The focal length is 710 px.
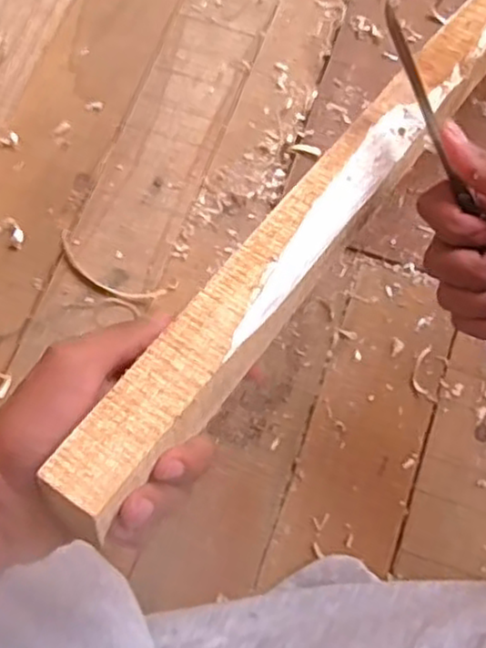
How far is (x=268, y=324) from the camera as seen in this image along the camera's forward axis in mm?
364

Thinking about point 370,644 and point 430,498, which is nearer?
point 370,644

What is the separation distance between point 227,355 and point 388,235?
0.317m

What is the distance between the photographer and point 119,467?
30.0cm

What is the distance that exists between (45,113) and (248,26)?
0.684 feet

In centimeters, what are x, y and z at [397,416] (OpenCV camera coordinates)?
(12.1, 7.1, 57.4)

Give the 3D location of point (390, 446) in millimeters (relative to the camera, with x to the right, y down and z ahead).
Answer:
(115, 94, 570)

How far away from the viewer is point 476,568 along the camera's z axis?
54.5 centimetres

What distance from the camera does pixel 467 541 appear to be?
0.552 meters

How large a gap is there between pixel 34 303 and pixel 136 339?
0.276 metres

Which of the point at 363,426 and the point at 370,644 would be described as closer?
the point at 370,644

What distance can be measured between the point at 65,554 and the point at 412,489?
261 millimetres

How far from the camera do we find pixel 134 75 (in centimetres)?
63.6

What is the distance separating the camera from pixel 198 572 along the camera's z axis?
54.1 cm

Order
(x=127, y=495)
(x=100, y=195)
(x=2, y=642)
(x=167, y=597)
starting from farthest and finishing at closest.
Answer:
(x=100, y=195), (x=167, y=597), (x=2, y=642), (x=127, y=495)

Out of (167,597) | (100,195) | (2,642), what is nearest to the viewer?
(2,642)

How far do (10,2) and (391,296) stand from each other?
1.469ft

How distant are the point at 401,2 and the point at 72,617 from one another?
584mm

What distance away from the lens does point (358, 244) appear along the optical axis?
602mm

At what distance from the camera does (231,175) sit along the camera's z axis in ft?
2.050

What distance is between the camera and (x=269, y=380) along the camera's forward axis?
0.573m

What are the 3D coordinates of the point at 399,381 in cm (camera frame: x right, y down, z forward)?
(12.4, 4.4, 57.9)
